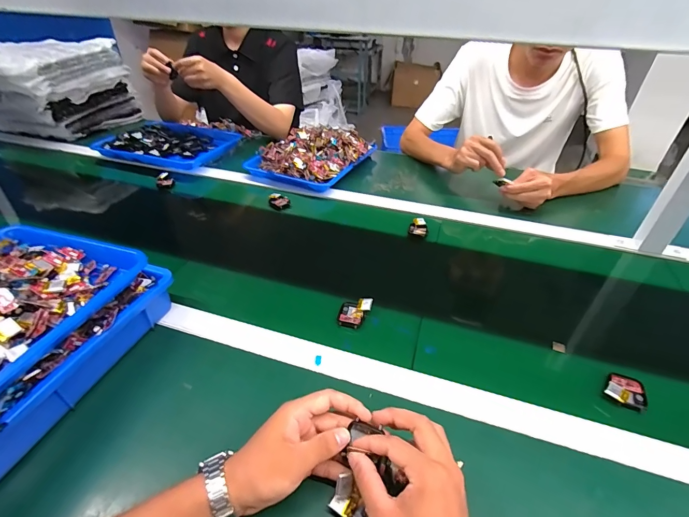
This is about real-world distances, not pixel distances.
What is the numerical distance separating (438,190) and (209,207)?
28.24 inches

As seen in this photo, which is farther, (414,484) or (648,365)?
(648,365)

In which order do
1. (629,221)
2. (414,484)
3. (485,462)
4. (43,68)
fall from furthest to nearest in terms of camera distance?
(43,68), (629,221), (485,462), (414,484)

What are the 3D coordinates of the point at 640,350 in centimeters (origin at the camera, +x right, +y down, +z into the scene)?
(60.8, 19.0, 73.1)

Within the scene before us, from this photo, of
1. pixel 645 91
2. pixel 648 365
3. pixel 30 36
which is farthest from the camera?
pixel 645 91

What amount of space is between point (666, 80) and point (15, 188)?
2.93 meters

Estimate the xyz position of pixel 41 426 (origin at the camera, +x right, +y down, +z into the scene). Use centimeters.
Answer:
(-31.5, 17.4, 37.0)

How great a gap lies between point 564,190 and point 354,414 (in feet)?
2.38

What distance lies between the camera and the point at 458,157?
784 millimetres

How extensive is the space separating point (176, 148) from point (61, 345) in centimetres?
67.5

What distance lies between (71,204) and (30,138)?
0.691ft

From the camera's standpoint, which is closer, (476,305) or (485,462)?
(485,462)

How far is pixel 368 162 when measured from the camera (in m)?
0.99

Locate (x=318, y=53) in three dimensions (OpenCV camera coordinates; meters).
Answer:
(-0.109, -0.876, 1.518)

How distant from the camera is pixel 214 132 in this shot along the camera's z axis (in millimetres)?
1056

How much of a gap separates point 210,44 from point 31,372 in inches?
39.50

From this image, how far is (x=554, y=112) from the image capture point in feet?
2.94

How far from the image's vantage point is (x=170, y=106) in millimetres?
1064

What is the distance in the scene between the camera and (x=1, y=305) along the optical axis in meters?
0.36

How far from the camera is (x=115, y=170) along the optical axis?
0.94m

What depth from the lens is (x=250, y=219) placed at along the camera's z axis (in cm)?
117.9

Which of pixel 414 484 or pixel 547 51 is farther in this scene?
pixel 547 51

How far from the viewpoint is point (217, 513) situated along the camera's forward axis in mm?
287
